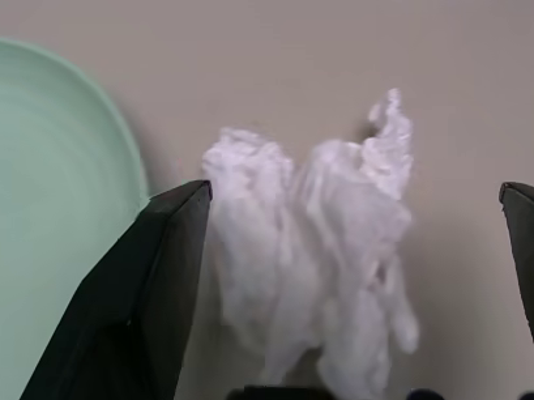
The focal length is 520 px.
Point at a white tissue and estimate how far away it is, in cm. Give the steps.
Location: (304, 251)
Opposite edges: (216, 267), (397, 244)
Size in the image = sqrt((397 - 216)^2 + (267 - 244)^2) = 182 px
Real size ≈ 5.8 cm
Distance = focal length * real size / size in the image = 520 * 5.8 / 182 = 16.6 cm
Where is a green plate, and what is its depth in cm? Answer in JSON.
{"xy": [17, 182], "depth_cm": 18.7}
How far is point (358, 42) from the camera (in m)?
0.235
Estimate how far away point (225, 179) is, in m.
0.174
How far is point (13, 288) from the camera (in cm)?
17.0
